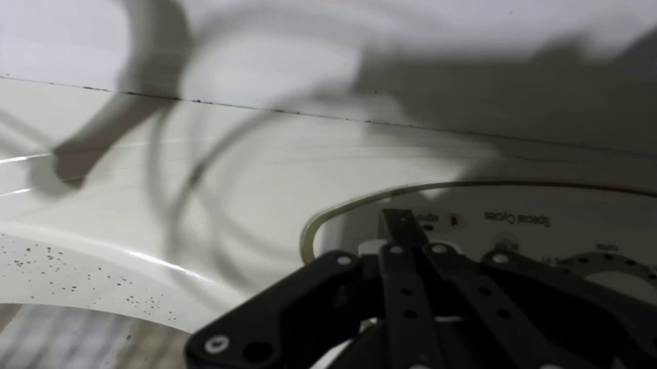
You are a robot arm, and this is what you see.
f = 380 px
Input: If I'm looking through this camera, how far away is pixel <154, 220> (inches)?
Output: About 7.3 inches
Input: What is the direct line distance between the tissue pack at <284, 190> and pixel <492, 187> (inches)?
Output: Tissue pack not found
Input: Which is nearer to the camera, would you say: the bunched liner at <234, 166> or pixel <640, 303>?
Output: Not in frame
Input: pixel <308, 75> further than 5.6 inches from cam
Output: Yes
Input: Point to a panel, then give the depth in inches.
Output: <508, 200>, 8.7 inches
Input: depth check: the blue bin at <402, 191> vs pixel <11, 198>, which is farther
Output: Not found
